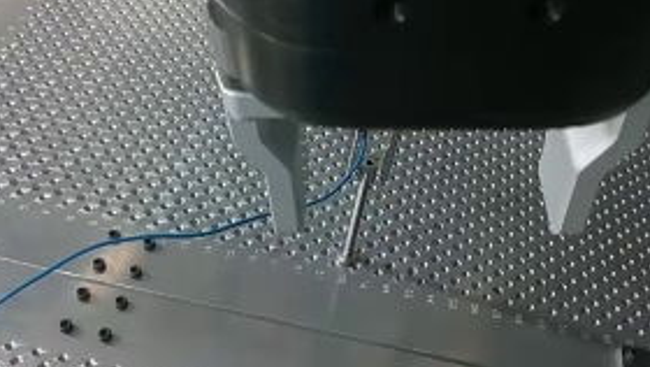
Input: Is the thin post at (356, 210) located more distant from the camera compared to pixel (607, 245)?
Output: No
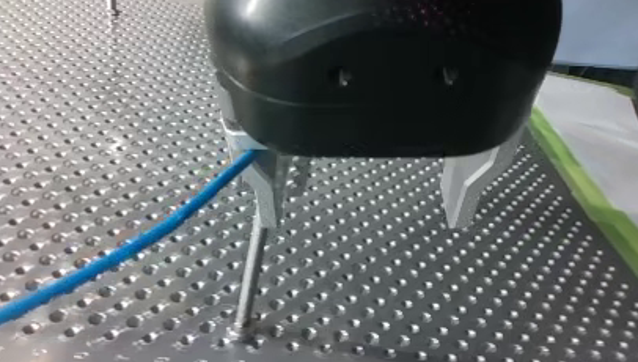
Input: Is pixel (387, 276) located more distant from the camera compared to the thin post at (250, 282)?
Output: Yes
